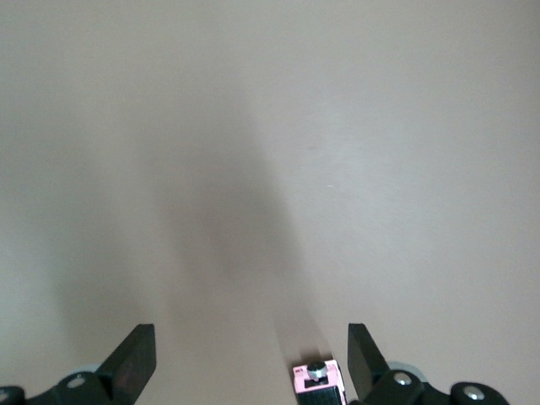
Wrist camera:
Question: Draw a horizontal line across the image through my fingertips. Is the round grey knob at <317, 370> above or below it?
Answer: below

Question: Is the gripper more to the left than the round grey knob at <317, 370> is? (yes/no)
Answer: yes

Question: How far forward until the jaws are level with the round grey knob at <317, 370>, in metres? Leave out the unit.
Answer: 0.165

